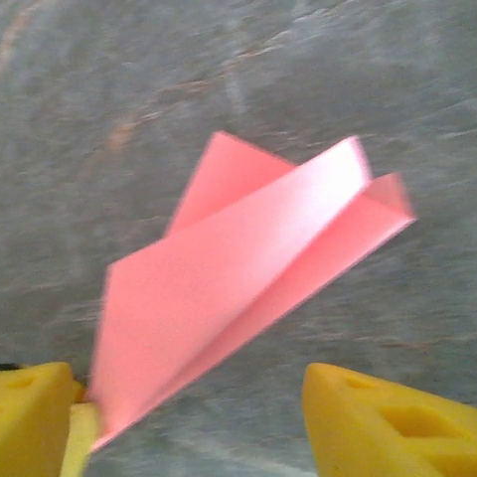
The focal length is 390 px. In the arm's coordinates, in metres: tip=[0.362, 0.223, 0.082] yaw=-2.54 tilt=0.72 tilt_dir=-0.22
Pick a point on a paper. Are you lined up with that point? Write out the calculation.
Paper: at (266, 229)
Going straight down, the gripper lands at: (275, 334)
Gap right in the image ≈ 0.000 m
Gap up in the image ≈ 0.040 m
Image right, in the arm's axes = (cos(yaw), sin(yaw)) = (cos(-2.54), sin(-2.54)) = (-0.824, -0.566)
Image up, in the arm's axes = (-sin(yaw), cos(yaw)) = (0.566, -0.824)
Move = gap right · image right + gap up · image up = 0.000 · (-0.824, -0.566) + 0.040 · (0.566, -0.824) = (0.023, -0.033) m
Target = tip + move = (0.362, 0.223) + (0.023, -0.033) = (0.385, 0.190) m
Length of the move = √(0.023² + (-0.033)²) = 0.040 m
Lined up (within 0.02 m)? 0.040 ≥ 0.02, so no
